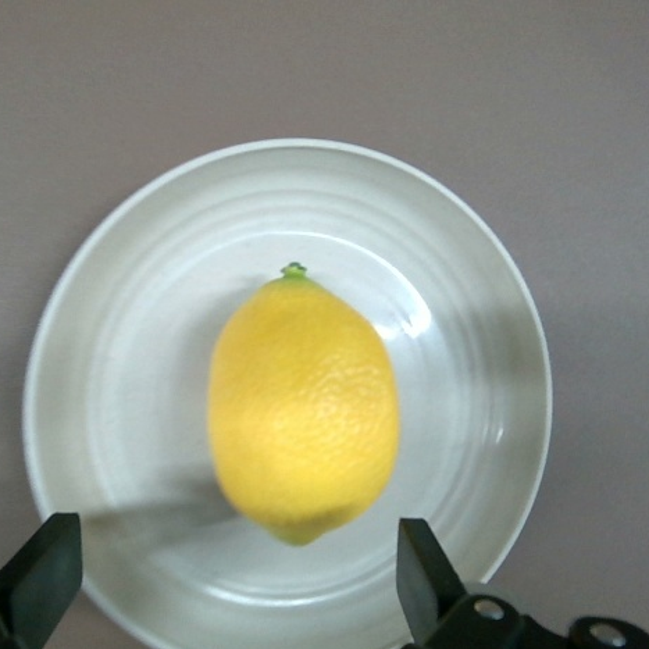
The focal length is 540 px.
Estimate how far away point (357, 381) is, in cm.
15.2
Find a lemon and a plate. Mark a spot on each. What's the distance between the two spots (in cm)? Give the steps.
Lemon: pixel (303, 405), depth ≈ 14.8 cm
Plate: pixel (124, 403), depth ≈ 19.4 cm
Offset across the image ≈ 6.2 cm
Depth offset = 19.4 − 14.8 = 4.6 cm
Straight-line distance = √(offset across the image² + depth offset²) = √(6.2² + 4.6²) = 7.7 cm
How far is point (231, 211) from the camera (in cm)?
20.0
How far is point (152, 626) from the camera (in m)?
0.183
